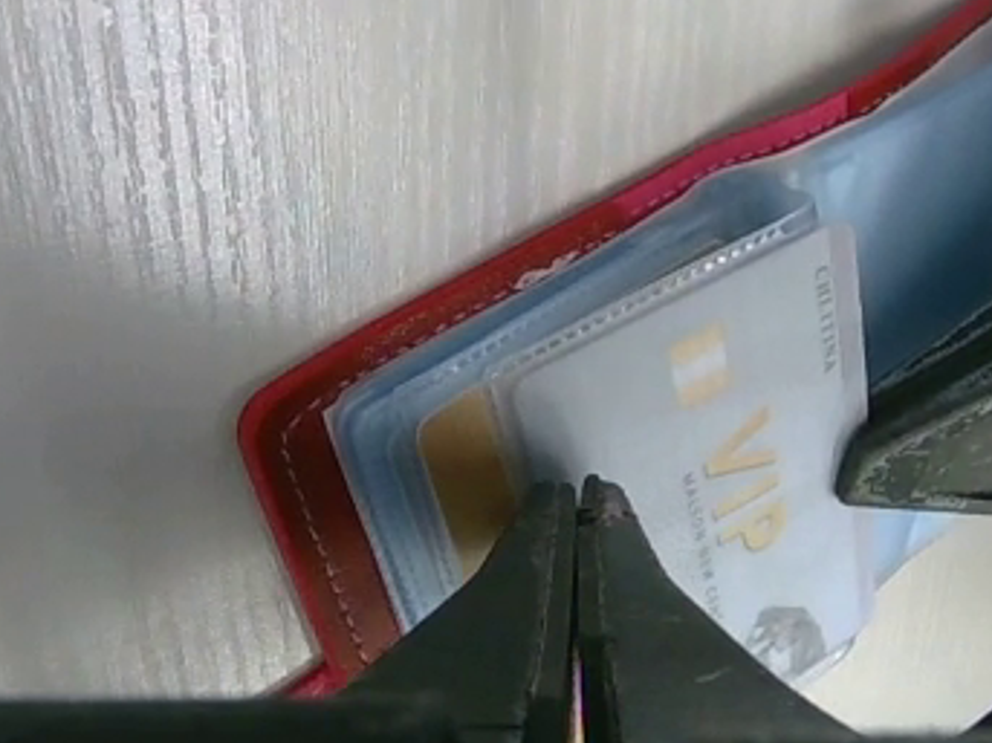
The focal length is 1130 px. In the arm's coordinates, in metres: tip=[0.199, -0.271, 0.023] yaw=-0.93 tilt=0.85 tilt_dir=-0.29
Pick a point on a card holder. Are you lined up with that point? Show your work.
Card holder: at (924, 278)
Where the gripper would land, going straight down: (514, 475)
Gap right in the picture ~ 0.079 m
Gap up in the picture ~ 0.014 m
Picture right, in the arm's axes = (cos(yaw), sin(yaw)) = (cos(-0.93), sin(-0.93)) = (0.598, -0.802)
Picture up, in the arm's axes = (-sin(yaw), cos(yaw)) = (0.802, 0.598)
Move = gap right * picture right + gap up * picture up = 0.079 * (0.598, -0.802) + 0.014 * (0.802, 0.598) = (0.058, -0.055) m
New position = tip + move = (0.199, -0.271) + (0.058, -0.055) = (0.257, -0.326) m
Distance to move = sqrt(0.058**2 + (-0.055)**2) = 0.080 m
Lined up (within 0.02 m)? 0.080 >= 0.02, so no
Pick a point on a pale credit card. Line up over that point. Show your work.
Pale credit card: at (718, 400)
Where the gripper would land, going straight down: (514, 475)
Gap right in the picture ~ 0.027 m
Gap up in the picture ~ 0.007 m
Picture right, in the arm's axes = (cos(yaw), sin(yaw)) = (cos(-0.93), sin(-0.93)) = (0.598, -0.802)
Picture up, in the arm's axes = (-sin(yaw), cos(yaw)) = (0.802, 0.598)
Move = gap right * picture right + gap up * picture up = 0.027 * (0.598, -0.802) + 0.007 * (0.802, 0.598) = (0.022, -0.017) m
New position = tip + move = (0.199, -0.271) + (0.022, -0.017) = (0.221, -0.288) m
Distance to move = sqrt(0.022**2 + (-0.017)**2) = 0.028 m
Lined up already (within 0.02 m)? 0.028 >= 0.02, so no
